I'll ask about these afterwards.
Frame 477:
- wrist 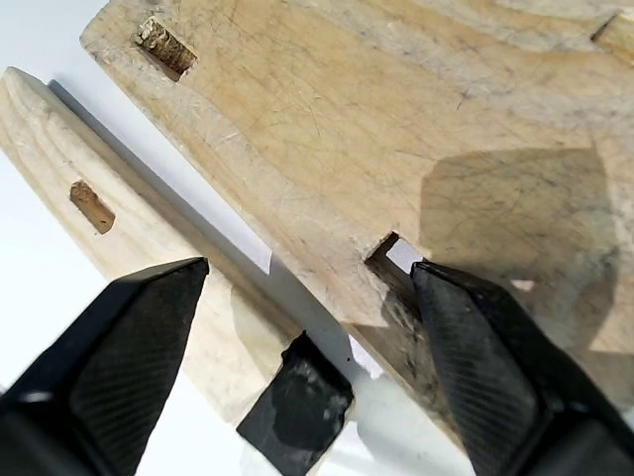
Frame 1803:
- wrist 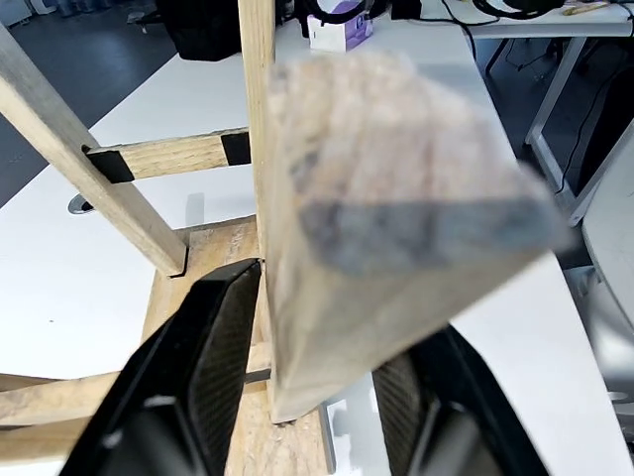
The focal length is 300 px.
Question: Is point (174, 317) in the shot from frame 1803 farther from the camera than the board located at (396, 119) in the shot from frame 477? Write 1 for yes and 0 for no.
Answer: 0

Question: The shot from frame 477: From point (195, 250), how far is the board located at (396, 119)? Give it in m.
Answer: 0.093

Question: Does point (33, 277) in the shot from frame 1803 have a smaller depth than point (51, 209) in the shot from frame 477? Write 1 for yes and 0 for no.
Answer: 0

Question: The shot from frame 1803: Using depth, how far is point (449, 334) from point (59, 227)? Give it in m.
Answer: 0.489

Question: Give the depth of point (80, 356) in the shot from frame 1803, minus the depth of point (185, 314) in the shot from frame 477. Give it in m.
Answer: 0.181

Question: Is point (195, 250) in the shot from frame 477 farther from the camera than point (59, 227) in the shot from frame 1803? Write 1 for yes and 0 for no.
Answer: 0

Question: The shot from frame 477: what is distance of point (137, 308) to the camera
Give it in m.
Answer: 0.066

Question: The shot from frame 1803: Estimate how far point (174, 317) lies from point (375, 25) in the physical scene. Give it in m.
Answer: 0.971

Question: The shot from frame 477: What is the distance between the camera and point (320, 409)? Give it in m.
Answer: 0.109

